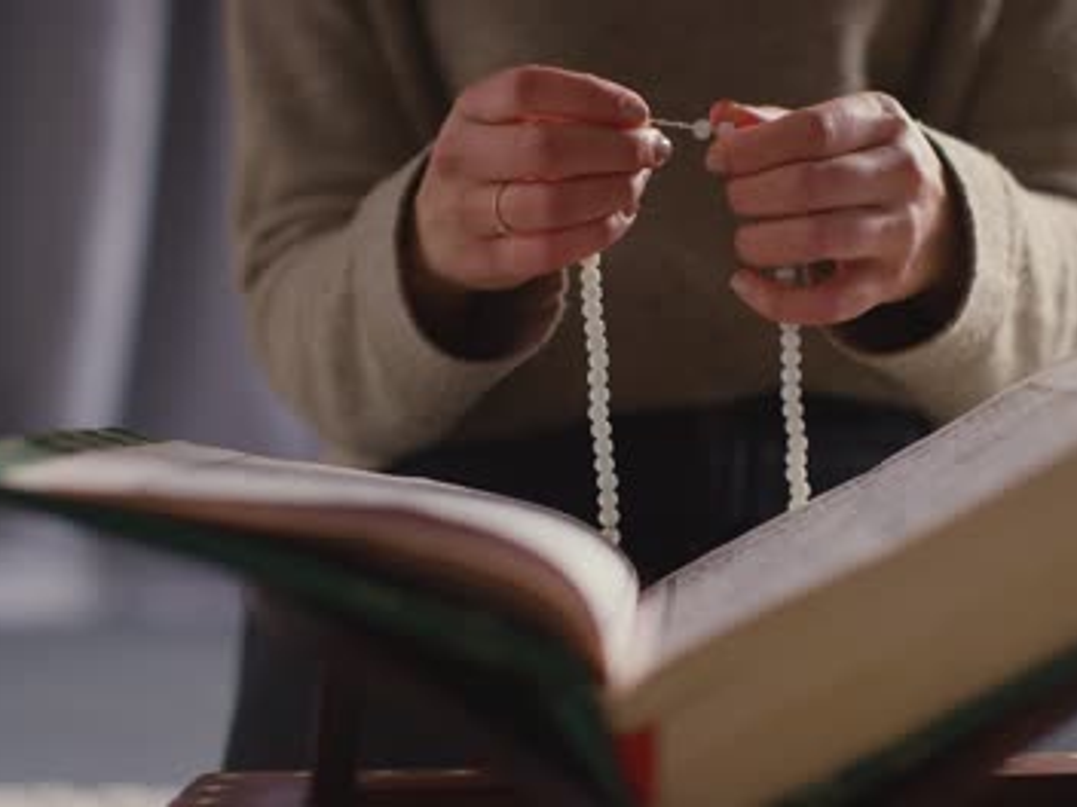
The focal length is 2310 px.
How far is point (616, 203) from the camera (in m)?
0.97
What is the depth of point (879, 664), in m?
0.68
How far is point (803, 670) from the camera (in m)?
0.68
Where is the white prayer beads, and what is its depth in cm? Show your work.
Position in the image: (604, 377)
Opposite edges: (619, 539), (668, 120)
Span in pixels = sqrt((668 - 619)**2 + (539 - 120)**2) = 422 px
Real span ~ 19.0 cm
Depth = focal length * real span / span in pixels = 2310 * 19.0 / 422 = 104.0 cm
